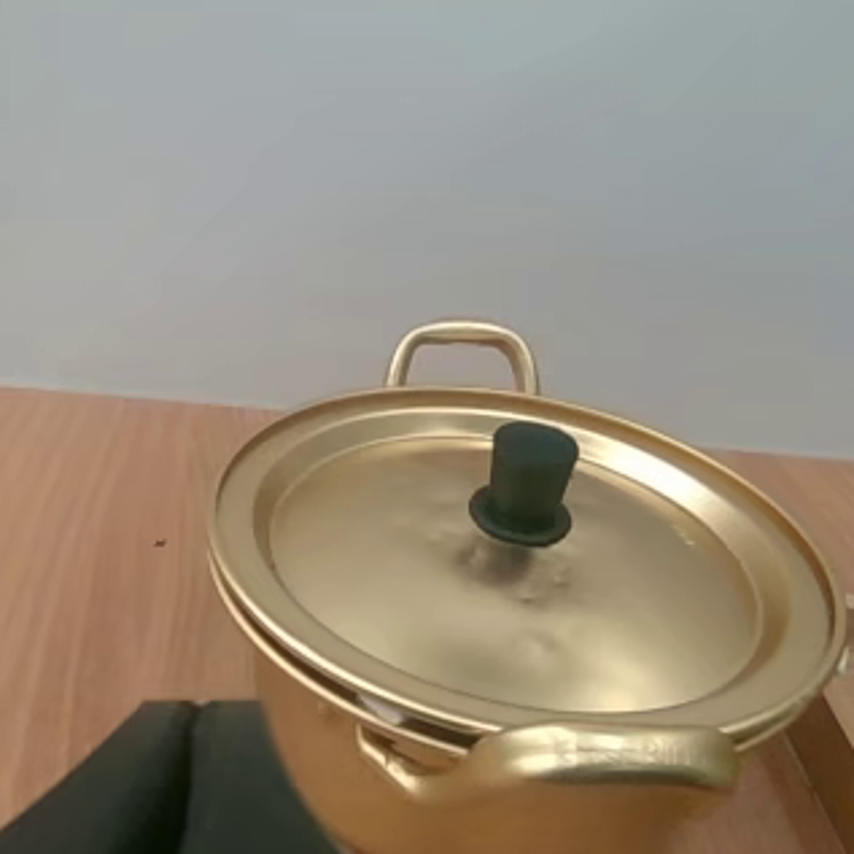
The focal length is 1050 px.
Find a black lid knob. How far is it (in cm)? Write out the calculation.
Position in the image: (521, 510)
Edges: (516, 541), (532, 424)
Size in pixels = √((532 − 516)² + (541 − 424)²) = 118 px
Real size ≈ 3.1 cm
Distance = focal length × real size ÷ size in pixels = 1050 × 3.1 ÷ 118 = 27.6 cm
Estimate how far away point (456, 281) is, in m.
0.468
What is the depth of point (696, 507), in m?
0.315
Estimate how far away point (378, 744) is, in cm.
23.6
